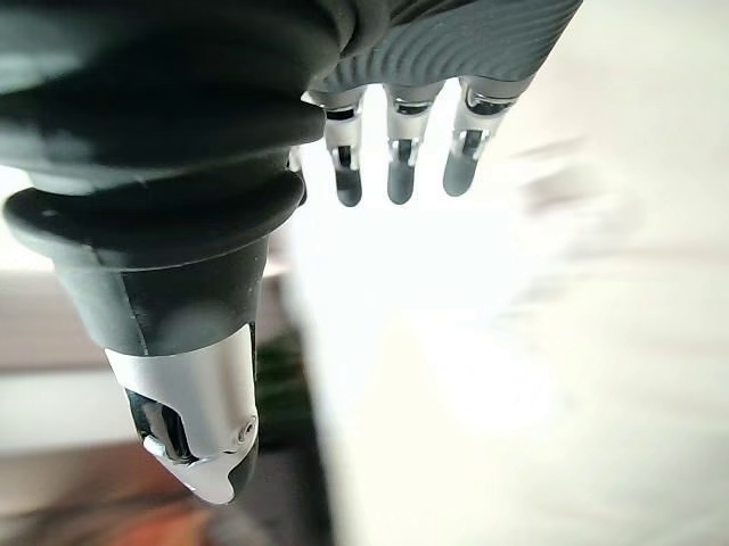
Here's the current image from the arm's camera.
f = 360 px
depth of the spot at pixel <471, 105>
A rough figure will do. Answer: 5 inches, roughly.
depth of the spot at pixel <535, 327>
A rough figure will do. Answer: 15 inches, roughly.
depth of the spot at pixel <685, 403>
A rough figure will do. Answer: 11 inches, roughly.
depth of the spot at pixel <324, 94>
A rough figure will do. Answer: 4 inches, roughly.
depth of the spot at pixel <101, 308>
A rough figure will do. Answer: 3 inches, roughly.
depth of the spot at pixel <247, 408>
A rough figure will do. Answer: 4 inches, roughly.
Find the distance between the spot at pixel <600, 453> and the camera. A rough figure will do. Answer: Looks like 14 inches.
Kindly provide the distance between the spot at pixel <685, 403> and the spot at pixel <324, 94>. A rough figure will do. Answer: Approximately 14 inches.
